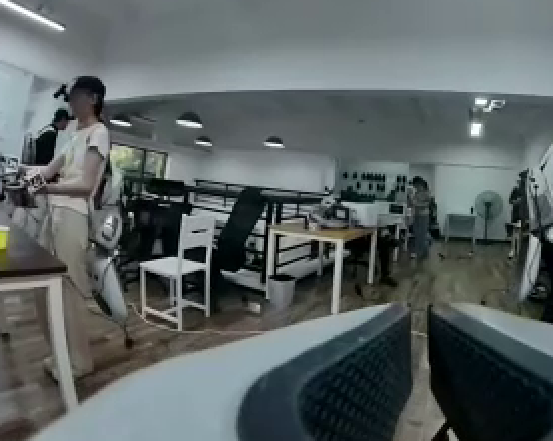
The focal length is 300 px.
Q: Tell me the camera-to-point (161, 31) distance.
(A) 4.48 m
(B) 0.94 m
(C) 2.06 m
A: (A) 4.48 m
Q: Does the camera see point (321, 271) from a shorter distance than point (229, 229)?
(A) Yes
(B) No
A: (B) No
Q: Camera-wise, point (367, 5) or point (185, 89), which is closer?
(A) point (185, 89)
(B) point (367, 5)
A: (B) point (367, 5)
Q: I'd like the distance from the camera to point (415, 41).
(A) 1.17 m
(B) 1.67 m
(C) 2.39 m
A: (C) 2.39 m
